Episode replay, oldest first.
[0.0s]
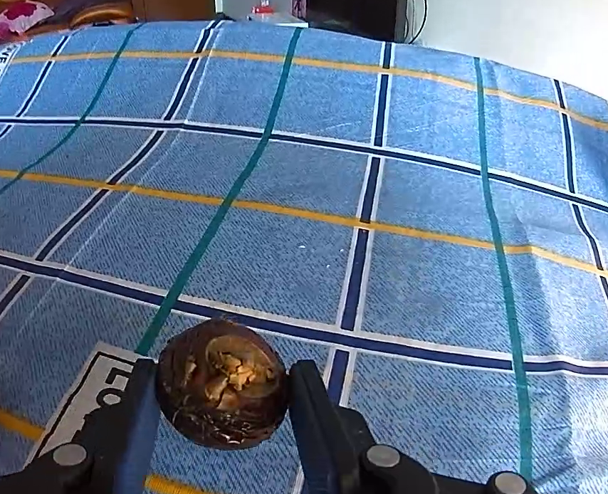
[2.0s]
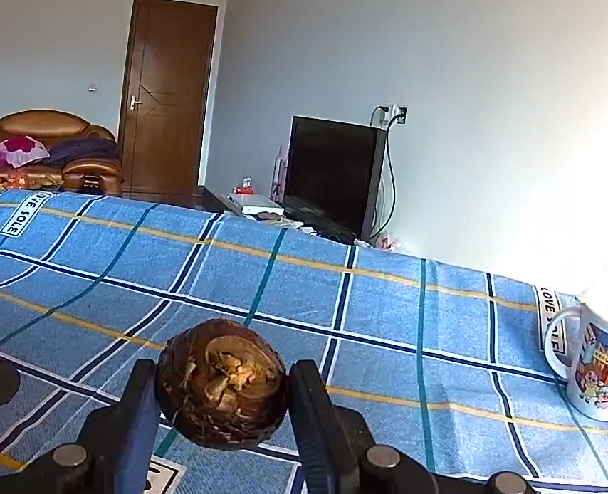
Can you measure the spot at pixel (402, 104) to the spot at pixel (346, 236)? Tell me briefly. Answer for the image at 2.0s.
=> Approximately 599 mm.
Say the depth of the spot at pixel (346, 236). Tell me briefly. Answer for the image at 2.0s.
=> About 1745 mm from the camera.
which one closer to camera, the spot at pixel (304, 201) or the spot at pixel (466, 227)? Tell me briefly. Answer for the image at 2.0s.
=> The spot at pixel (466, 227) is nearer the lens.
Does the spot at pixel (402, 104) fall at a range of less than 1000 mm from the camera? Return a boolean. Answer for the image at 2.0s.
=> False
